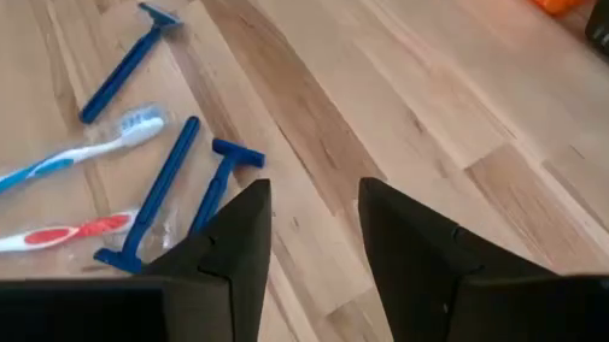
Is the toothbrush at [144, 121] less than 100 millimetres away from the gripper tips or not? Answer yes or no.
no
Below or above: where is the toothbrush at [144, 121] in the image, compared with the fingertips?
above
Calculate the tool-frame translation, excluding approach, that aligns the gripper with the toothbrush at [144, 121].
116 millimetres to the left and 44 millimetres down
